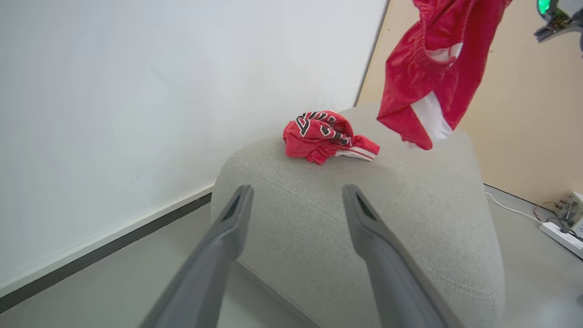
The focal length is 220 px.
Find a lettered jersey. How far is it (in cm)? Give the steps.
Location: (319, 134)
Endpoints: (329, 110), (332, 156)
Apparent size = √((332 - 329)² + (156 - 110)²) = 46 px
True size ≈ 9.2 cm
Depth = focal length · true size / apparent size = 220 · 9.2 / 46 = 44.0 cm
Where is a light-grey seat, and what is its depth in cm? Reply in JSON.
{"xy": [425, 212], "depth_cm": 37.7}
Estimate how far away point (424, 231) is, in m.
0.35
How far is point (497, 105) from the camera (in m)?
1.17
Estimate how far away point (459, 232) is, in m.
0.36
